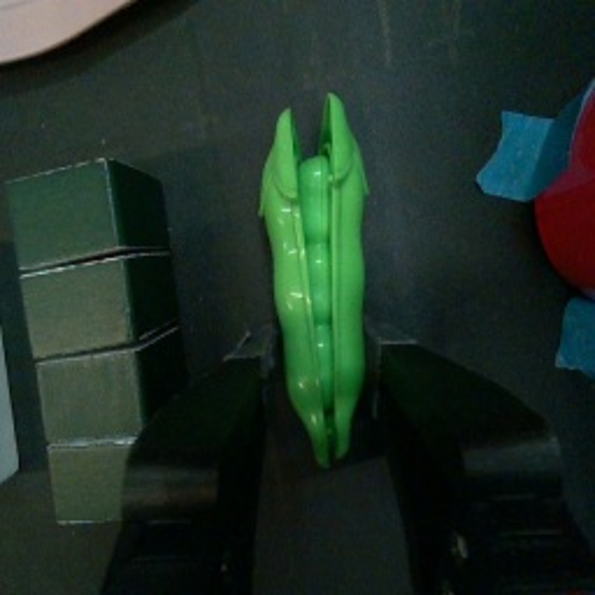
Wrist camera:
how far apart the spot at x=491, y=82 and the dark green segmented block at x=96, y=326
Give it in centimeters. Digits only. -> 14.6
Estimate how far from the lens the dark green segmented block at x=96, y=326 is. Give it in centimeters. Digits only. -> 11.0
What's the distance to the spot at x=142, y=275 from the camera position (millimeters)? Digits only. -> 119
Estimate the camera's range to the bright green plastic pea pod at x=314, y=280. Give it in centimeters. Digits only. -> 11.2
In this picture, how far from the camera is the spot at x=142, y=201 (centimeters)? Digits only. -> 12.4
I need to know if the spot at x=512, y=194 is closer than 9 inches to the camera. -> yes
